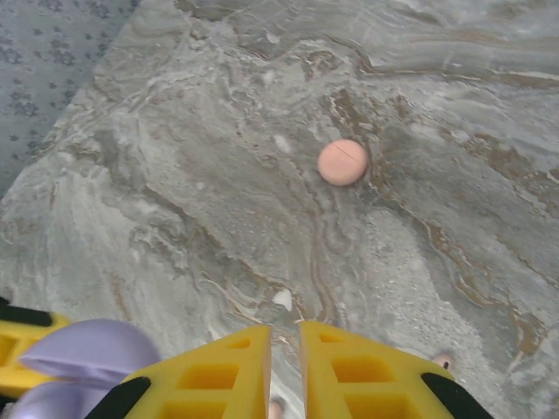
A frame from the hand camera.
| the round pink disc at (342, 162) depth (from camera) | 13.5 inches |
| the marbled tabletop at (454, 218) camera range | 12.0 inches |
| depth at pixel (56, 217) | 19.5 inches |
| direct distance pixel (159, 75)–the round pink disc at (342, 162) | 14.2 inches |
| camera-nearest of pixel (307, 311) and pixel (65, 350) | pixel (65, 350) |
